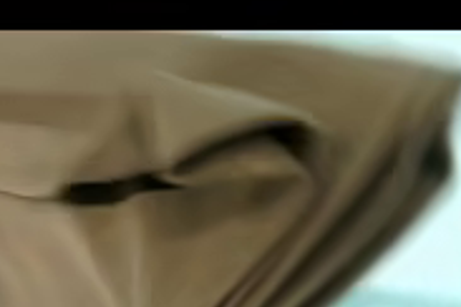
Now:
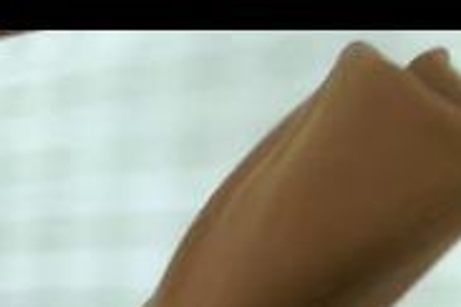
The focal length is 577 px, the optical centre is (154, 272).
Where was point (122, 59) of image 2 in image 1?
out of view
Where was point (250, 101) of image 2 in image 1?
out of view
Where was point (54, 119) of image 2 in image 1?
out of view
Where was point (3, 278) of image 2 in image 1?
out of view
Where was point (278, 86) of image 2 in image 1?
out of view
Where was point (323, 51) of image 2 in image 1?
out of view
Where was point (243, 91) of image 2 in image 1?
out of view
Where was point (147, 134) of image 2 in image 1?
out of view
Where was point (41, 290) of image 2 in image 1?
out of view
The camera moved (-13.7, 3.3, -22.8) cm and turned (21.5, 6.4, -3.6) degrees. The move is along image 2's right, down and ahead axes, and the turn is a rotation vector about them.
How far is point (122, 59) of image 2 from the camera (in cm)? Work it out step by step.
Same point in image 1: out of view, so can't triangulate
Depth by eye ≈ 61.3 cm
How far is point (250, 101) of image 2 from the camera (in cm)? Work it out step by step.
Same point in image 1: out of view, so can't triangulate
Depth by eye ≈ 55.0 cm
